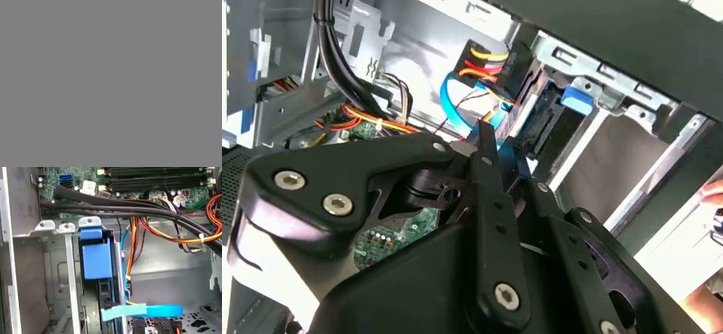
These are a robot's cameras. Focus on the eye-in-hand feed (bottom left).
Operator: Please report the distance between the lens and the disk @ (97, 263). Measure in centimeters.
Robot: Its depth is about 18.6 centimeters.
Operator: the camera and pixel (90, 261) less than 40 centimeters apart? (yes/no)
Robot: yes
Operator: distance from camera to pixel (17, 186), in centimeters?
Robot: Roughly 25.7 centimeters from the viewpoint.
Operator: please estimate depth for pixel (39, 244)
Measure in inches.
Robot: Around 12.9 inches.
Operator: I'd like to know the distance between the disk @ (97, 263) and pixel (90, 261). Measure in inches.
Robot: ~0.2 inches
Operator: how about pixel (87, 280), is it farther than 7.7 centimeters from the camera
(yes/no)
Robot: yes
